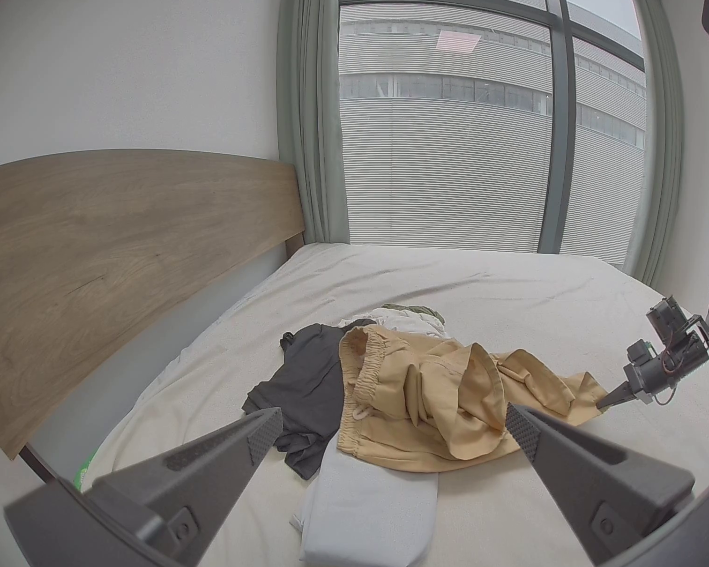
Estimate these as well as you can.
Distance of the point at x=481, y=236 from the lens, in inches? 57.2 inches
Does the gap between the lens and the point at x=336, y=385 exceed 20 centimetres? Yes
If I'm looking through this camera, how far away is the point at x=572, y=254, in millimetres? 1290 millimetres
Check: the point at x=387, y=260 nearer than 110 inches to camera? Yes
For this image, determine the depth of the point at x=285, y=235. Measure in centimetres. 120.1 centimetres
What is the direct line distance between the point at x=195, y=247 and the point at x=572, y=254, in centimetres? 207.6 centimetres
